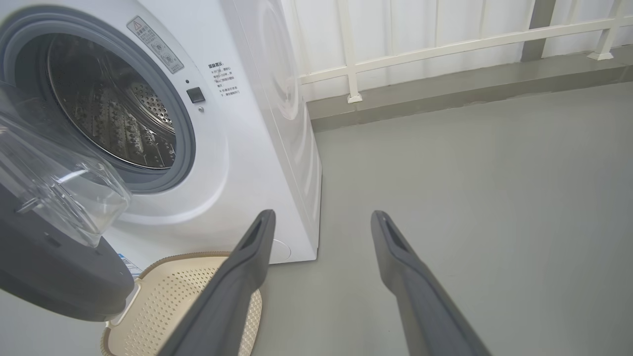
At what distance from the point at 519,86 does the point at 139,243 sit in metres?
1.402

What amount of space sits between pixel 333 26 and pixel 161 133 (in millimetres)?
795

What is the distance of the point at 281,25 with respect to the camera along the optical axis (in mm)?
549

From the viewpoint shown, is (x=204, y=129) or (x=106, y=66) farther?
(x=106, y=66)

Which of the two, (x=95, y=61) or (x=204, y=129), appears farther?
(x=95, y=61)

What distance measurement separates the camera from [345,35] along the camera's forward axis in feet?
3.218

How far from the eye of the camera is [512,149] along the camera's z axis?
72.8 centimetres

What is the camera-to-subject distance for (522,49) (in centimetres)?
108.3

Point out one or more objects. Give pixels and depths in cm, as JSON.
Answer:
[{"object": "cream basket", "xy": [168, 302], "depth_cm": 56.3}, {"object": "white railing", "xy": [445, 49], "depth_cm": 101.6}, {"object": "machine", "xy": [237, 163], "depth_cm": 42.0}]

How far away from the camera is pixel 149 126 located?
0.648 meters

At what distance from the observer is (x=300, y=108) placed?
634mm

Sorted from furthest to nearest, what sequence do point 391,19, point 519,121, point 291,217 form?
point 391,19 > point 519,121 > point 291,217

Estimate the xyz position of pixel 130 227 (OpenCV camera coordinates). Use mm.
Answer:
(-415, 113, 536)

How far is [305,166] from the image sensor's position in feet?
1.967

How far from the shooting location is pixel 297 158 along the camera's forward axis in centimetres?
53.9

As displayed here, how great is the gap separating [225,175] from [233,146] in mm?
72

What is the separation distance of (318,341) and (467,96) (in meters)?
1.054

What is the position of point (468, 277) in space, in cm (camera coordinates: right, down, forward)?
(30.2, 19.9, 47.5)
